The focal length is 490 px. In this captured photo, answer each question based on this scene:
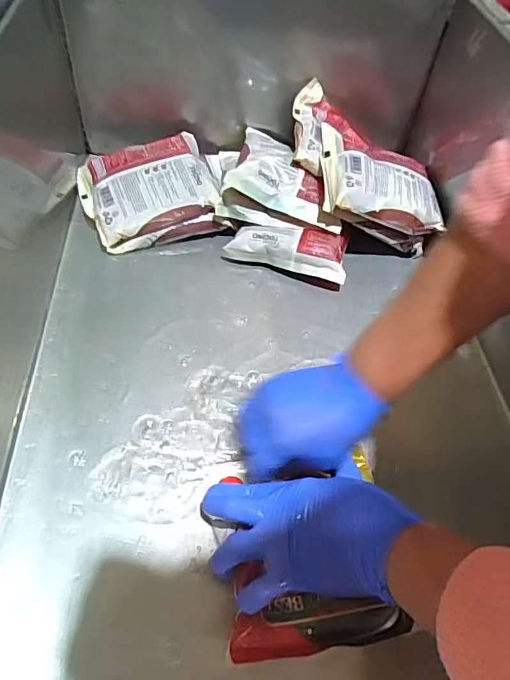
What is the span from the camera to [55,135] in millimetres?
641

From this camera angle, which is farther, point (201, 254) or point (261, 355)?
point (201, 254)

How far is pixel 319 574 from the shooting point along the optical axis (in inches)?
13.29

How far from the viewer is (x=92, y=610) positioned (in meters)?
0.356

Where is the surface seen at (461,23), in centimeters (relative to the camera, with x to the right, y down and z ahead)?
(24.5, -37.5, 58.7)

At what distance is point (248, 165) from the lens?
1.889 feet

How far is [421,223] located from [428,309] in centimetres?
28.7

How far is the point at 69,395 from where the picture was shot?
460mm

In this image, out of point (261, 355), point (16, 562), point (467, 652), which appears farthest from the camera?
point (261, 355)

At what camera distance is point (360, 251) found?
0.619 meters

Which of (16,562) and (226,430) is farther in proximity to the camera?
(226,430)

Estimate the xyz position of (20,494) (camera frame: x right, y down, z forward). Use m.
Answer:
(-0.190, 0.125, 0.401)

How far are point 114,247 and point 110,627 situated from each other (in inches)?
15.46

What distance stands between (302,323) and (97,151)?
399 mm

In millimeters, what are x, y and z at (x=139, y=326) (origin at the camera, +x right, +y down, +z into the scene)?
(-122, -15, 522)

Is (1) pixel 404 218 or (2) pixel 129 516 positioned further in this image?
(1) pixel 404 218

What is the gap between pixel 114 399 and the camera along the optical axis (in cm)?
46.6

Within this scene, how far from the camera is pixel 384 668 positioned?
360 millimetres

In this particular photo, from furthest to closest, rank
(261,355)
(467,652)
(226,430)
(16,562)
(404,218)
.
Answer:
(404,218) → (261,355) → (226,430) → (16,562) → (467,652)

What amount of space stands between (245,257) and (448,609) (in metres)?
0.419

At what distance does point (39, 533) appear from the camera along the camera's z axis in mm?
388

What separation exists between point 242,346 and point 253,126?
0.355m

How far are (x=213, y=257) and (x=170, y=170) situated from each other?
11.8 centimetres
